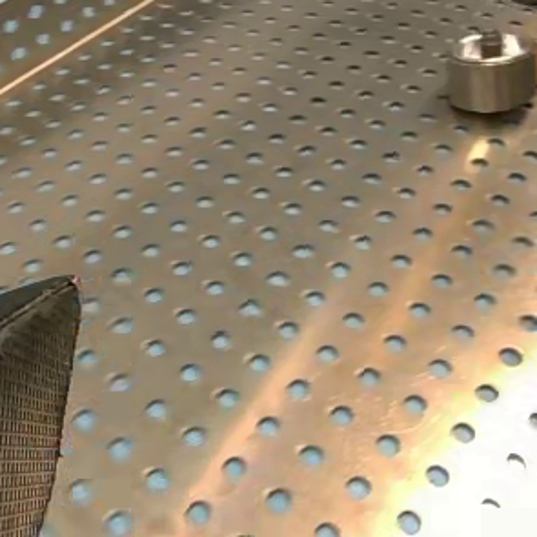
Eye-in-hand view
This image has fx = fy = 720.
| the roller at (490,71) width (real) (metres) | 0.034 |
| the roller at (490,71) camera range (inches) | 10.9 |
